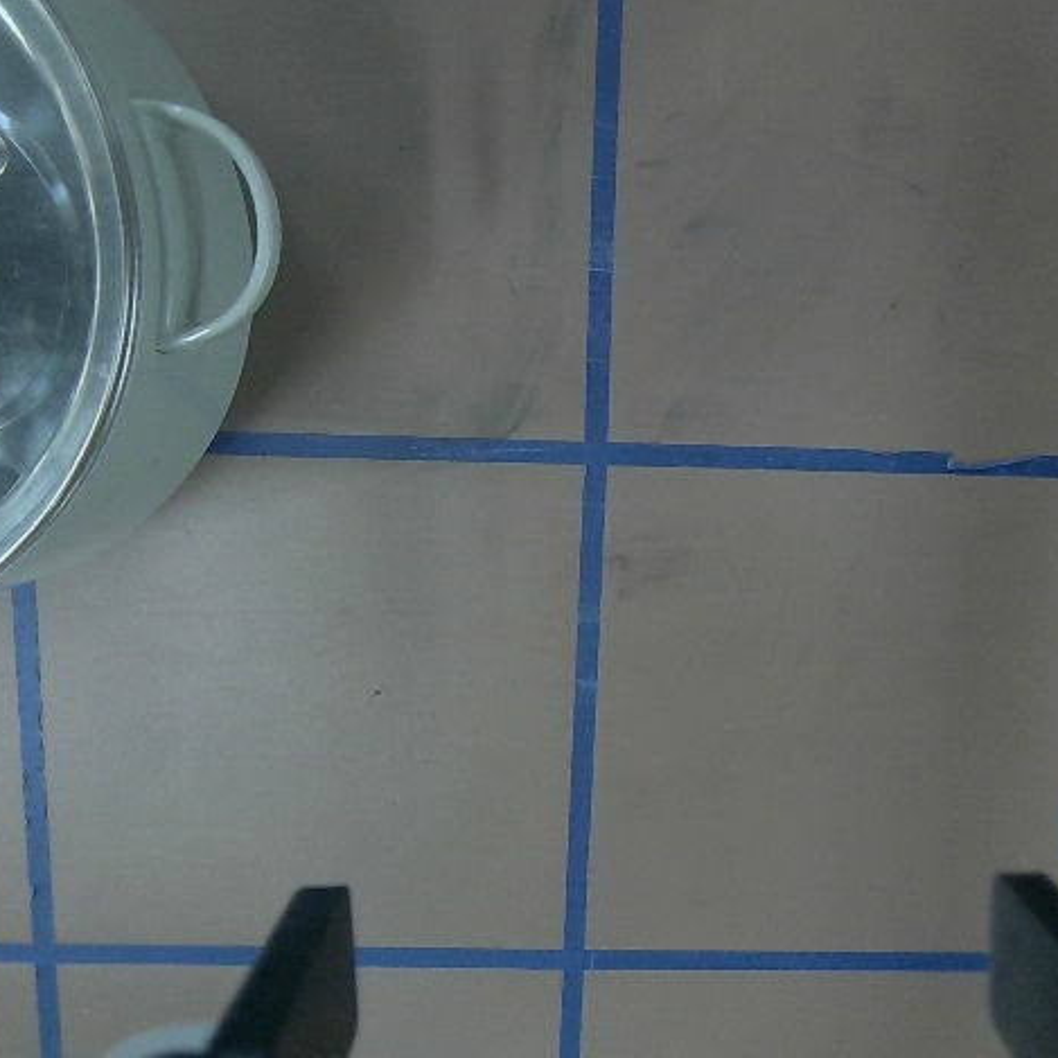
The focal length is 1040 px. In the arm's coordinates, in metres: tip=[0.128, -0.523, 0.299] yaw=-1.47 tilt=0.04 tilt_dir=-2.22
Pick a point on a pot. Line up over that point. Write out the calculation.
Pot: pixel (66, 274)
Where the gripper would land: (595, 570)
Offset right in the image ≈ -0.195 m
Offset up in the image ≈ 0.122 m
Image right, in the arm's axes = (cos(yaw), sin(yaw)) = (cos(-1.47), sin(-1.47)) = (0.101, -0.995)
Image up, in the arm's axes = (-sin(yaw), cos(yaw)) = (0.995, 0.101)
Move = offset right · image right + offset up · image up = -0.195 · (0.101, -0.995) + 0.122 · (0.995, 0.101) = (0.102, 0.206) m
Goal = tip + move = (0.128, -0.523) + (0.102, 0.206) = (0.230, -0.317) m
Distance to move = √(0.102² + 0.206²) = 0.230 m
Lined up already (within 0.02 m)? 0.230 ≥ 0.02, so no
